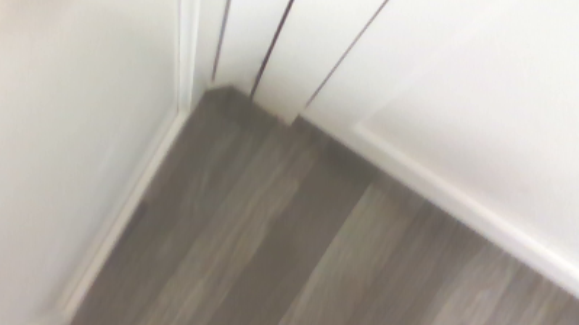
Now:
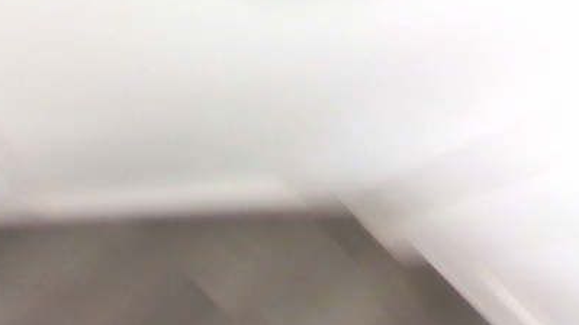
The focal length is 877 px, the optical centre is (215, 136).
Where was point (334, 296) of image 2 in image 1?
[212, 149]
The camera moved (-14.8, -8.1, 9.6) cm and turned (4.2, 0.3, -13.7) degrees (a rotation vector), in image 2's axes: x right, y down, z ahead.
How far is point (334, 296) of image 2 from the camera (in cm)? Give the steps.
Match in image 1: (212, 149)
Lens distortion: small
Corrected for the turn = (212, 149) rotated by (-4.2, -0.3, 13.7) degrees = (197, 211)
Parallax in x = 197 - 334 = -137 px
Pixels from centre = 197 - 215 = -18 px
Depth = (focal length * move right - pixels from centre * move ahead) / parallax = (877 * (-14.8) - (-18) * 9.6) / (-137) = (-12979.6 - (-172.8)) / (-137) = -12806.8 / (-137) = 93.5 cm
